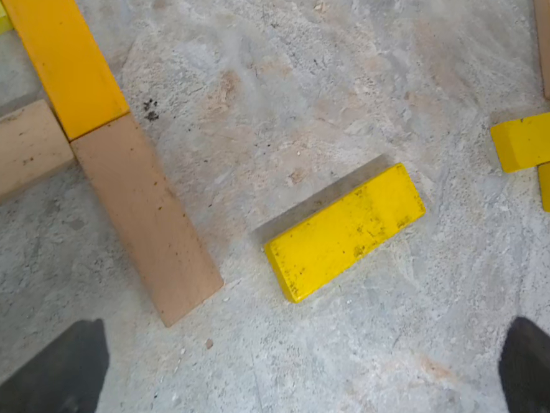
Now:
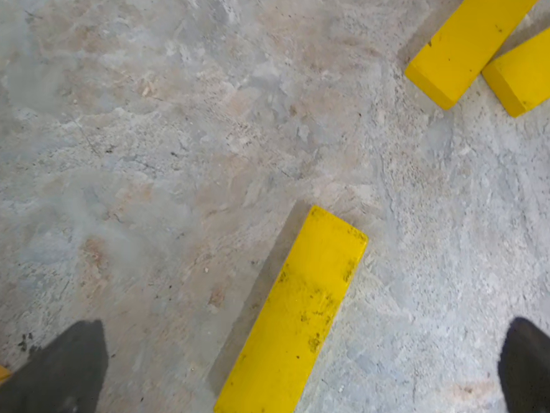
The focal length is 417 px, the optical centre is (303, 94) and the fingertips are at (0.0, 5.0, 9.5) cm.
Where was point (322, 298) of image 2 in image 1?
[377, 226]
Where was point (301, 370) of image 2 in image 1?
[341, 263]
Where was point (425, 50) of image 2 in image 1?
[516, 122]
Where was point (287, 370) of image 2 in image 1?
[332, 255]
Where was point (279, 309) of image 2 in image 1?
[347, 211]
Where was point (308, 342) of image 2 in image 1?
[354, 247]
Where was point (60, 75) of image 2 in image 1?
out of view
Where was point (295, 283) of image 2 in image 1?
[364, 203]
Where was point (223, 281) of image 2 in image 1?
[306, 170]
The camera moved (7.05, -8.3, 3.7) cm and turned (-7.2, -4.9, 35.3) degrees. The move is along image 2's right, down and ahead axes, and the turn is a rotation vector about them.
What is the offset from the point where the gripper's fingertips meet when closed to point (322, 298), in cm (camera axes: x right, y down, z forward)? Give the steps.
In image 1: (377, 226)
Lens distortion: small
Without the rotation = (377, 226) rotated by (7.2, 4.9, -35.3) degrees = (458, 99)
Parallax in y = 99 - 298 = -199 px
Pixels from centre = 99 - 94 = 5 px
Depth = (focal length × move down - pixels from centre × move ahead) / parallax = (417 × (-8.3) - 5 × 3.7) / (-199) = (-3461.1 - 18.5) / (-199) = -3479.6 / (-199) = 17.5 cm
Right of the camera ≈ 0.8 cm
Down from the camera ≈ 8.0 cm
From the fingertips = (right, down, depth) - fingertips = (0.8, 8.0, 17.5) - (0.0, 5.0, 9.5) = (0.8, 3.0, 8.0) cm
Between the fingers? no
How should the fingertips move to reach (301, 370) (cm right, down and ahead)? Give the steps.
In image 1: (341, 263)
Lens distortion: small
Without the rotation = (341, 263) rotated by (7.2, 4.9, -35.3) degrees = (448, 149)
Parallax in y = 149 - 370 = -221 px
Pixels from centre = 149 - 94 = 55 px
Depth = (focal length × move down - pixels from centre × move ahead) / parallax = (417 × (-8.3) - 55 × 3.7) / (-221) = (-3461.1 - 203.5) / (-221) = -3664.6 / (-221) = 16.6 cm
Right of the camera ≈ -0.1 cm
Down from the camera ≈ 10.3 cm
From the fingertips = (right, down, depth) - fingertips = (-0.1, 10.3, 16.6) - (0.0, 5.0, 9.5) = (-0.1, 5.3, 7.1) cm
Between the fingers? no
